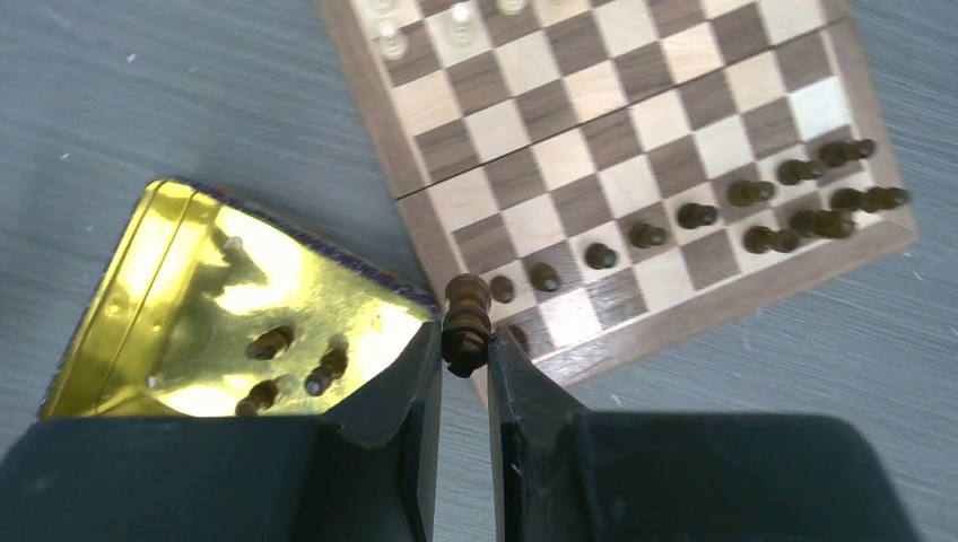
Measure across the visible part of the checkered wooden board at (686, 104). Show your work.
Physical size ≈ 28.5 cm
Edge pixels: (402, 213), (856, 40)
Size in the image = √((856 − 402)² + (213 − 40)²) = 486 px
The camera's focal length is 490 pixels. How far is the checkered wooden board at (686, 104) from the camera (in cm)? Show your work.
Distance from the camera = focal length × physical size ÷ size in the image = 490 × 28.5 ÷ 486 = 28.7 cm
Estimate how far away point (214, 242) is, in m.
0.299
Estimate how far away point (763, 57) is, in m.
0.283
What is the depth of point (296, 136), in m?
0.300
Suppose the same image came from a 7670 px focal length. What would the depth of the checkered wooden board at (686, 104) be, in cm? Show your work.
Distance from the camera = focal length × physical size ÷ size in the image = 7670 × 28.5 ÷ 486 = 449.8 cm
